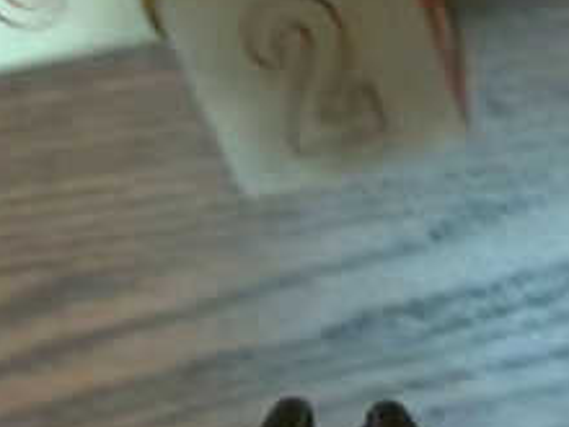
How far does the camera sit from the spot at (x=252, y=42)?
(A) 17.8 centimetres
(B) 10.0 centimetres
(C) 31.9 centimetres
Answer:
B
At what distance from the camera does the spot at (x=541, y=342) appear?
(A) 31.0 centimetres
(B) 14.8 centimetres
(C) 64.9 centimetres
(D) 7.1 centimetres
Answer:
B
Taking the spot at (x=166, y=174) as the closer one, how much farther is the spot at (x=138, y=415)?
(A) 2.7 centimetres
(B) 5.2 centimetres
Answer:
A
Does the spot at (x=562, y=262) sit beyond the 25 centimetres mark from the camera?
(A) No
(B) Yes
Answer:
A
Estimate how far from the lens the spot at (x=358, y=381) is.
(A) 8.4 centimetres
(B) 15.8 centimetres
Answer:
B
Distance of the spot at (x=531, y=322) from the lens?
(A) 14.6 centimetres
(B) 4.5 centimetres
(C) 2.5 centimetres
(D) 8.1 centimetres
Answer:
A
